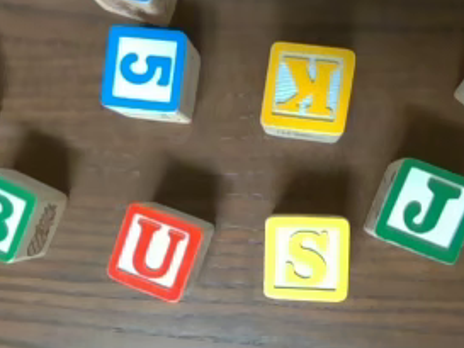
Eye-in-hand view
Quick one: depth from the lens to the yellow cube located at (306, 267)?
Roughly 19.8 centimetres.
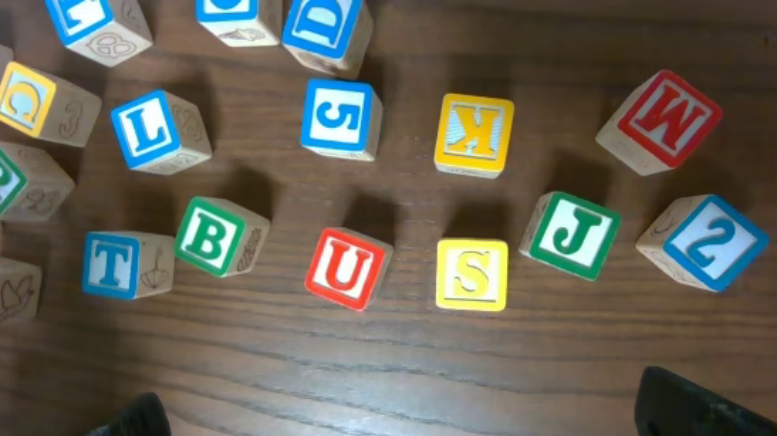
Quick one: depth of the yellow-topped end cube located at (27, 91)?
Roughly 22.5 centimetres.
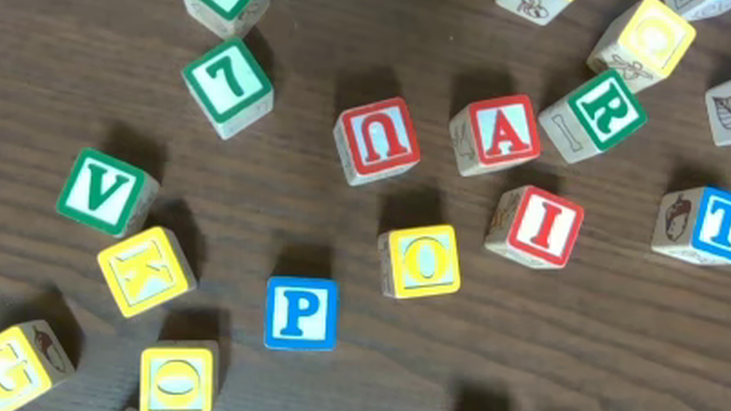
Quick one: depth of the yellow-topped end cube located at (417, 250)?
Roughly 25.9 centimetres.
